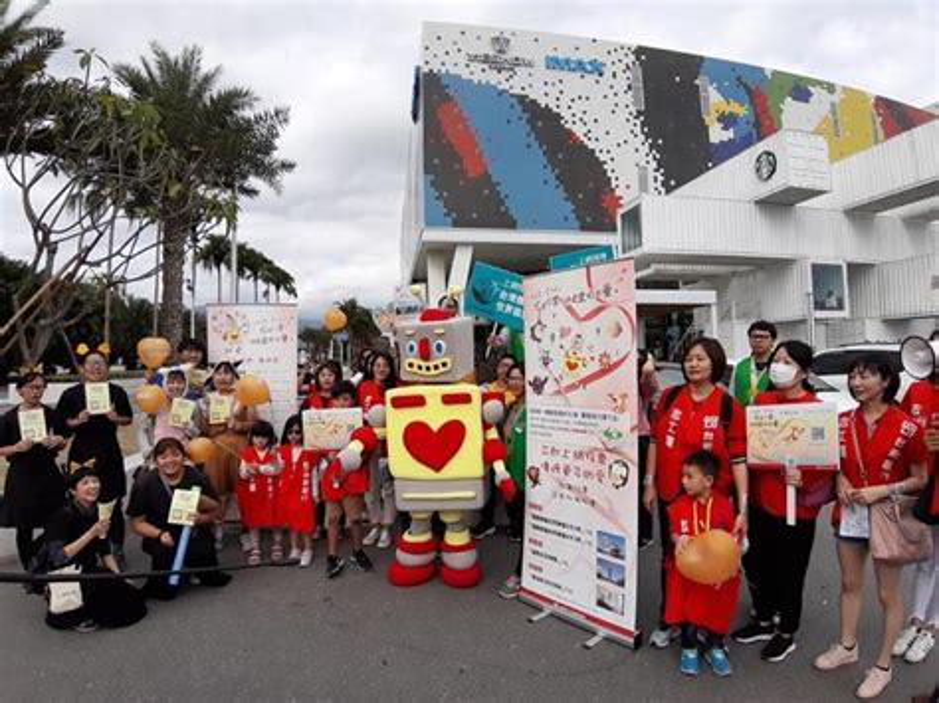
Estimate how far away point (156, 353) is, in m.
5.129
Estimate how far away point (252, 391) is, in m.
4.816
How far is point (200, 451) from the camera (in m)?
4.412
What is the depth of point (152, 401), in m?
4.641
